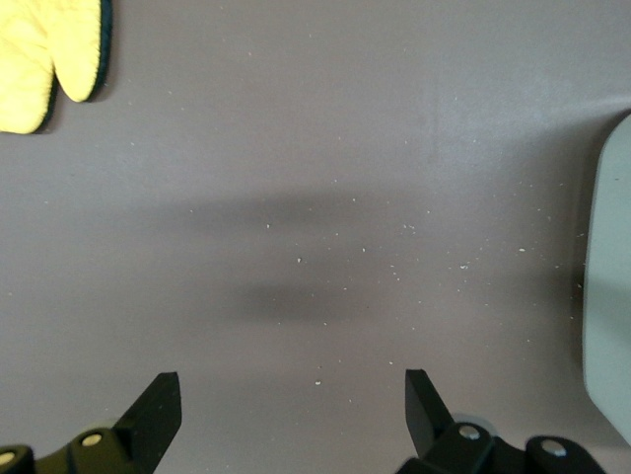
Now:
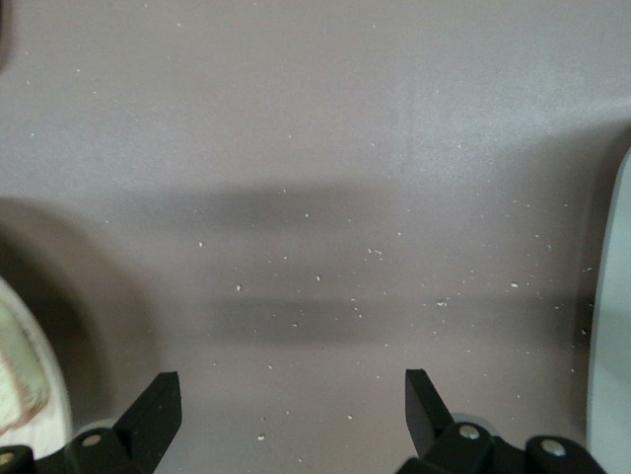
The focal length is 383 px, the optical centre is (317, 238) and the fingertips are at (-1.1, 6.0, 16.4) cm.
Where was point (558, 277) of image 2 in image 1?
[557, 242]
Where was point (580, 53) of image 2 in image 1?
[568, 64]
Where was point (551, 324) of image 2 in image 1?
[553, 280]
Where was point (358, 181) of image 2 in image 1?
[394, 171]
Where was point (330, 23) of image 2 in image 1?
[370, 48]
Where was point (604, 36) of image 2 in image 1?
[587, 50]
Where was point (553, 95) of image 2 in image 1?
[548, 98]
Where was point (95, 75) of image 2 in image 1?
[183, 95]
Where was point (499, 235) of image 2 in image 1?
[508, 210]
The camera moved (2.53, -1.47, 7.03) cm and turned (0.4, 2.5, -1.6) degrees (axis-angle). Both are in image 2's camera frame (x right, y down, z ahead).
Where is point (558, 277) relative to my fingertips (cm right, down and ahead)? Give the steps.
Match in image 1: (557, 242)
Lens distortion: small
With the camera's turn undone = (557, 242) rotated by (-0.4, -2.5, 1.6) degrees = (534, 251)
Parallax in y = 251 − 277 = -26 px
Pixels from centre = 251 − 238 = 13 px
Depth = (focal length × move down − pixels from centre × move ahead) ÷ parallax = (383 × (-1.47) − 13 × 7.03) ÷ (-26) = (-563.01 − 91.39) ÷ (-26) = -654.4 ÷ (-26) = 25.2 cm
Right of the camera = (x − centre x) × depth ÷ focal length = (558 − 317) × 25.2 ÷ 383 = 15.9 cm
Down from the camera = (y − centre y) × depth ÷ focal length = (277 − 238) × 25.2 ÷ 383 = 2.6 cm
From the fingertips = (right, down, depth) − fingertips = (15.9, 2.6, 25.2) − (-1.1, 6.0, 16.4) = (17.0, -3.4, 8.8) cm
Would the fingertips close on that exact spot? no
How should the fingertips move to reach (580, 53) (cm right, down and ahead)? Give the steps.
Match in image 1: (568, 64)
Lens distortion: small
With the camera's turn undone = (568, 64) rotated by (-0.4, -2.5, 1.6) degrees = (549, 78)
Parallax in x = 549 − 580 = -31 px
Pixels from centre = 549 − 317 = 232 px
Depth = (focal length × move right − pixels from centre × move ahead) ÷ parallax = (383 × 2.53 − 232 × 7.03) ÷ (-31) = (968.99 − 1630.96) ÷ (-31) = -661.97 ÷ (-31) = 21.4 cm
Right of the camera ≈ 14.9 cm
Down from the camera ≈ -10.4 cm
From the fingertips = (right, down, depth) − fingertips = (14.9, -10.4, 21.4) − (-1.1, 6.0, 16.4) = (16.0, -16.4, 5.0) cm
Would the fingertips close on that exact spot? no
